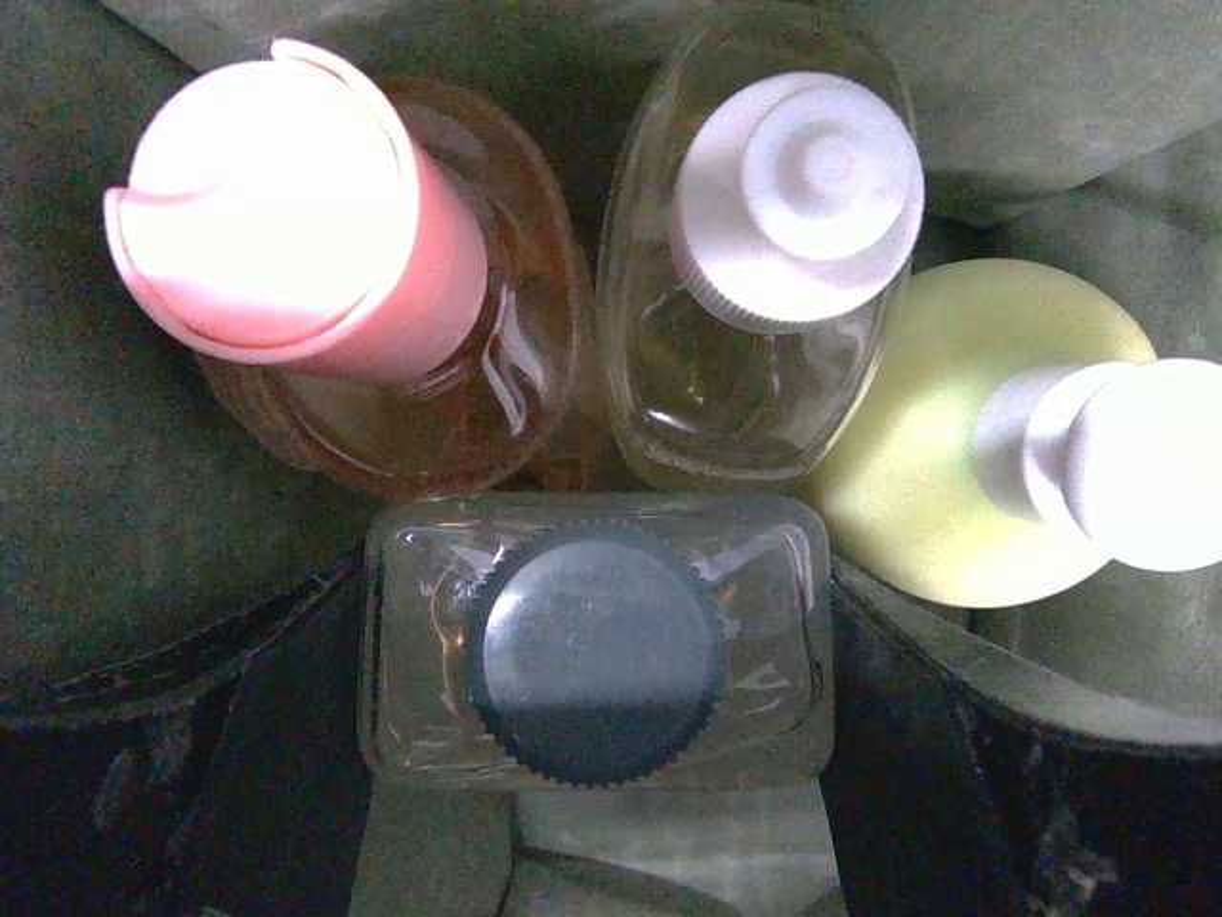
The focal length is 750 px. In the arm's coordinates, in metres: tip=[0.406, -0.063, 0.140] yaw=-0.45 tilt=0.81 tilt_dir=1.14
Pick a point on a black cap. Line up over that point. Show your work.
Black cap: pixel (596, 639)
Spot straight below the gripper: (614, 557)
Offset right in the picture ≈ 0.001 m
Offset up in the picture ≈ 0.005 m, ignoring height (the point only appears below the landing spot because of the viewpoint)
Picture right, in the arm's axes = (cos(yaw), sin(yaw)) = (cos(-0.45), sin(-0.45)) = (0.900, -0.435)
Picture up, in the arm's axes = (-sin(yaw), cos(yaw)) = (0.435, 0.900)
Move = offset right · picture right + offset up · picture up = 0.001 · (0.900, -0.435) + 0.005 · (0.435, 0.900) = (0.003, 0.004) m
Target = tip + move = (0.406, -0.063) + (0.003, 0.004) = (0.409, -0.059) m
Length of the move = √(0.003² + 0.004²) = 0.005 m
Lined up before moving (within 0.02 m)? 0.005 < 0.02, so yes
